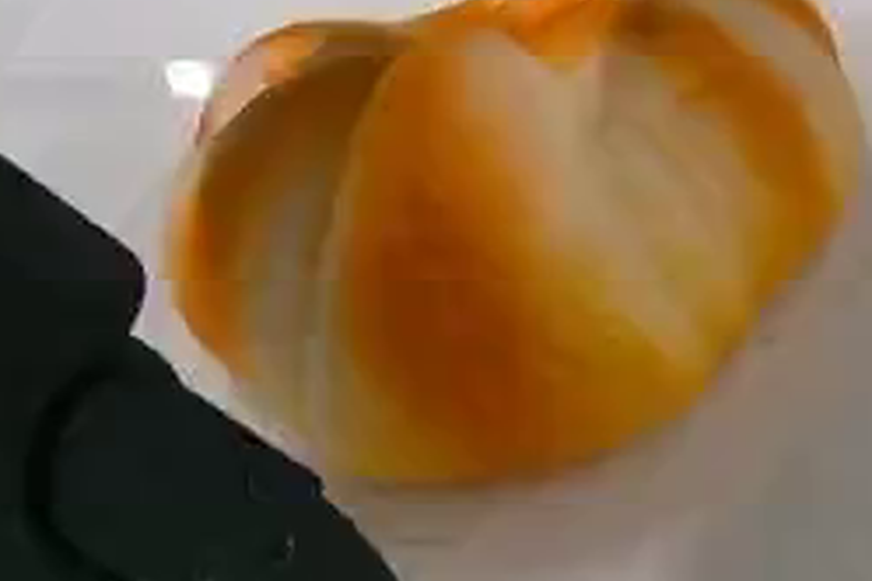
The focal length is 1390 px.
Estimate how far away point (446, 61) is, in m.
0.17
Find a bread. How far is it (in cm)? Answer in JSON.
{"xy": [488, 229], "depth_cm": 16.5}
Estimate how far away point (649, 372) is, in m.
0.17
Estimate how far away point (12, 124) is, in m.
0.29
